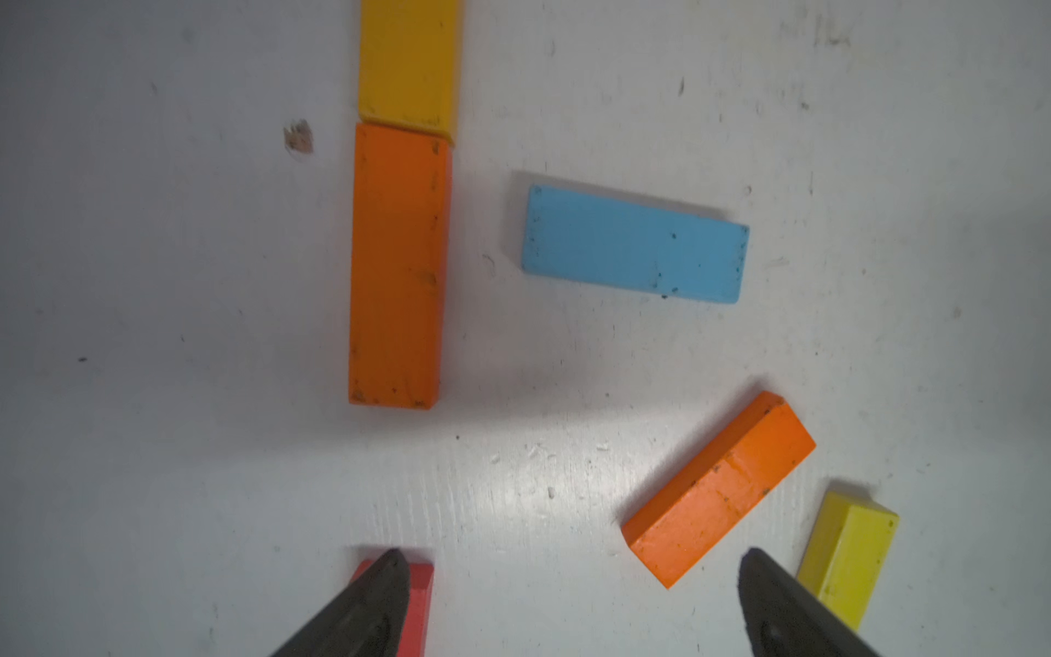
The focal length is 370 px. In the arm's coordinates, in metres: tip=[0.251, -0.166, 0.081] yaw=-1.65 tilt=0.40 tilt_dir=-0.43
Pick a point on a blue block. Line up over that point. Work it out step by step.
Blue block: at (600, 240)
Where the gripper would land: (535, 462)
Gap right in the picture ≈ 0.023 m
Gap up in the picture ≈ 0.085 m
Picture right, in the arm's axes = (cos(yaw), sin(yaw)) = (cos(-1.65), sin(-1.65)) = (-0.079, -0.997)
Picture up, in the arm's axes = (-sin(yaw), cos(yaw)) = (0.997, -0.079)
Move = gap right * picture right + gap up * picture up = 0.023 * (-0.079, -0.997) + 0.085 * (0.997, -0.079) = (0.083, -0.030) m
Target = tip + move = (0.251, -0.166) + (0.083, -0.030) = (0.334, -0.196) m
Distance to move = sqrt(0.083^2 + (-0.030)^2) = 0.088 m
Lined up to begin with (within 0.02 m)? 0.088 >= 0.02, so no
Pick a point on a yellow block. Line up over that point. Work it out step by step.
Yellow block: at (852, 537)
Where the gripper would land: (535, 462)
Gap right in the picture ≈ 0.143 m
Gap up in the picture ≈ -0.036 m
Picture right, in the arm's axes = (cos(yaw), sin(yaw)) = (cos(-1.65), sin(-1.65)) = (-0.079, -0.997)
Picture up, in the arm's axes = (-sin(yaw), cos(yaw)) = (0.997, -0.079)
Move = gap right * picture right + gap up * picture up = 0.143 * (-0.079, -0.997) + (-0.036) * (0.997, -0.079) = (-0.047, -0.140) m
Target = tip + move = (0.251, -0.166) + (-0.047, -0.140) = (0.204, -0.306) m
Distance to move = sqrt((-0.047)^2 + (-0.140)^2) = 0.148 m
Lined up to begin with (within 0.02 m)? 0.148 >= 0.02, so no
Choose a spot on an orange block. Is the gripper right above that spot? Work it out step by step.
Orange block: at (764, 443)
Where the gripper would land: (535, 462)
Gap right in the picture ≈ 0.096 m
Gap up in the picture ≈ 0.009 m
Picture right, in the arm's axes = (cos(yaw), sin(yaw)) = (cos(-1.65), sin(-1.65)) = (-0.079, -0.997)
Picture up, in the arm's axes = (-sin(yaw), cos(yaw)) = (0.997, -0.079)
Move = gap right * picture right + gap up * picture up = 0.096 * (-0.079, -0.997) + 0.009 * (0.997, -0.079) = (0.001, -0.096) m
Target = tip + move = (0.251, -0.166) + (0.001, -0.096) = (0.252, -0.262) m
Distance to move = sqrt(0.001^2 + (-0.096)^2) = 0.096 m
Lined up (within 0.02 m)? 0.096 >= 0.02, so no
